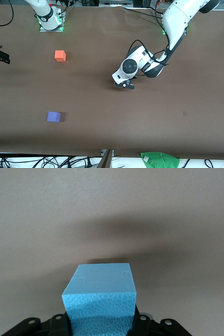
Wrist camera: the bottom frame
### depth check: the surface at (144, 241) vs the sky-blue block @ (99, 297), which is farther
I think the surface at (144, 241).

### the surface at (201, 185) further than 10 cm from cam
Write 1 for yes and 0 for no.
1

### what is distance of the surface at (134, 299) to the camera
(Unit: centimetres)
It's roughly 11 cm from the lens.

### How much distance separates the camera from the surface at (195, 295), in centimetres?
About 22 cm from the camera.

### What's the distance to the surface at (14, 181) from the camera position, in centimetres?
It's roughly 15 cm from the lens.

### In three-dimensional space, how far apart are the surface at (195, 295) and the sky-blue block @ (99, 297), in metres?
It comes to 0.19 m.

